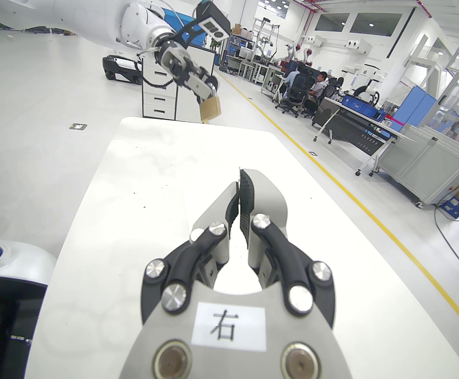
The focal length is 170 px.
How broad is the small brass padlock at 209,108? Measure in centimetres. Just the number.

3.8

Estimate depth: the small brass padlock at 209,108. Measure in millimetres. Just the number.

304

